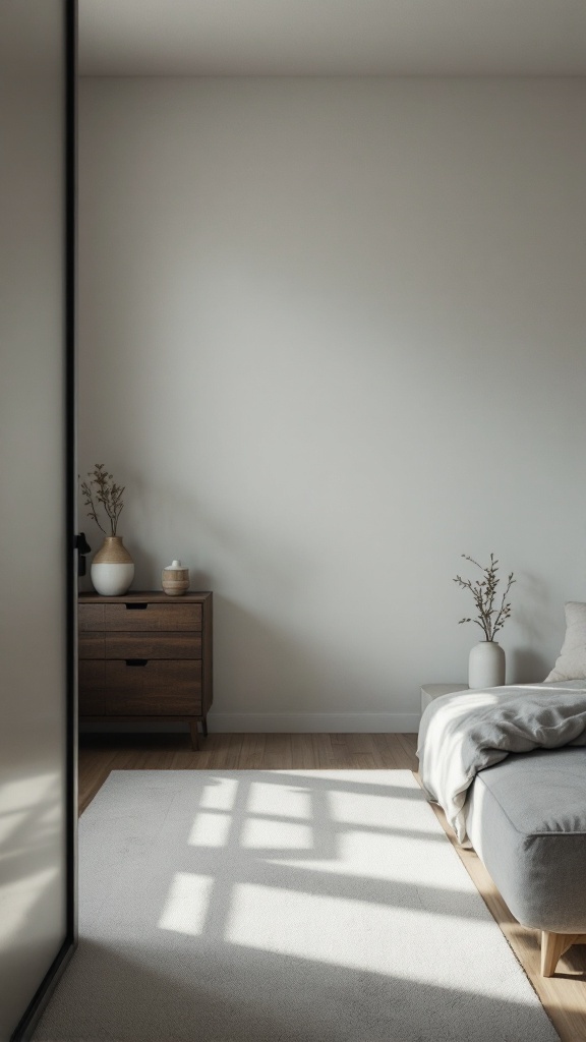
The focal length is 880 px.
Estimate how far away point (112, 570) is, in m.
4.129
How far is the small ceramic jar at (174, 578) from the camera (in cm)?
416.4
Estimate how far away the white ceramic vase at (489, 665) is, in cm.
411.7
